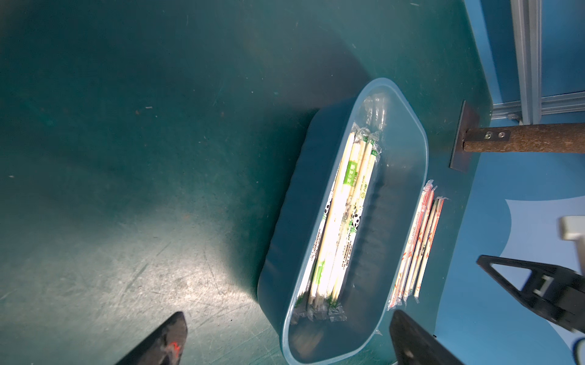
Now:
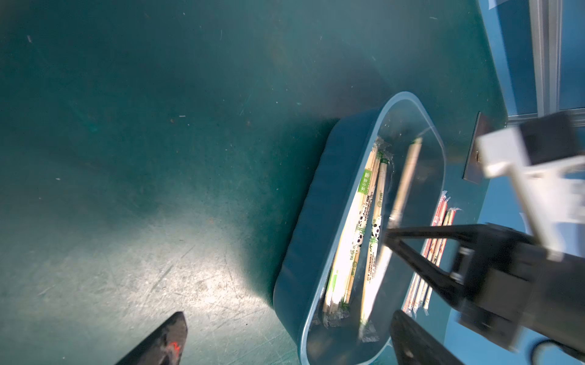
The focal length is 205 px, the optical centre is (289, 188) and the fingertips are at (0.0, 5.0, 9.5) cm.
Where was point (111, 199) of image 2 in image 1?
[74, 196]
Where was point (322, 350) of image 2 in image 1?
[309, 342]
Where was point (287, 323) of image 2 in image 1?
[271, 317]
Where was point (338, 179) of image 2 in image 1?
[317, 169]
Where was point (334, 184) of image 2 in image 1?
[313, 175]
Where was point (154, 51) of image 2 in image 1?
[113, 38]
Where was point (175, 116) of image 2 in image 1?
[140, 107]
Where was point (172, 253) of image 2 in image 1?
[146, 251]
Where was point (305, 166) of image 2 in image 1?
[285, 158]
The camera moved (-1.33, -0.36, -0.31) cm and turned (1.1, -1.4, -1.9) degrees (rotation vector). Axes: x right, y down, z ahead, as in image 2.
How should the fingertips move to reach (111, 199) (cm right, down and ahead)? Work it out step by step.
In image 1: (74, 196)
Lens distortion: small
Without the rotation = (74, 196) rotated by (-1.1, 1.4, 1.9) degrees = (84, 193)
Disparity in x = 84 - 111 = -27 px
Pixels from centre = 84 - 289 = -205 px
Depth = (focal length · move right - pixels from centre · move ahead) / disparity = (205 · (-1.33) - (-205) · (-0.31)) / (-27) = (-272.65 - 63.55) / (-27) = -336.2 / (-27) = 12.5 cm
Right of the camera = (x - centre x) · depth / focal length = (111 - 289) · 12.5 / 205 = -10.9 cm
Down from the camera = (y - centre y) · depth / focal length = (199 - 188) · 12.5 / 205 = 0.7 cm
From the fingertips = (right, down, depth) - fingertips = (-10.9, 0.7, 12.5) - (0.0, 5.0, 9.5) = (-10.9, -4.3, 3.0) cm
Between the fingers? no
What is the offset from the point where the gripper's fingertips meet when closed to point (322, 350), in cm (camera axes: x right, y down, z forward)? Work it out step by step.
In image 1: (309, 342)
Lens distortion: small
Without the rotation = (309, 342) rotated by (-1.1, 1.4, 1.9) degrees = (309, 349)
Disparity in x = 309 - 322 = -13 px
Pixels from centre = 309 - 289 = 20 px
Depth = (focal length · move right - pixels from centre · move ahead) / disparity = (205 · (-1.33) - 20 · (-0.31)) / (-13) = (-272.65 - (-6.2)) / (-13) = -266.45 / (-13) = 20.5 cm
Right of the camera ≈ 3.3 cm
Down from the camera ≈ 15.2 cm
From the fingertips = (right, down, depth) - fingertips = (3.3, 15.2, 20.5) - (0.0, 5.0, 9.5) = (3.3, 10.2, 11.0) cm
Between the fingers? no
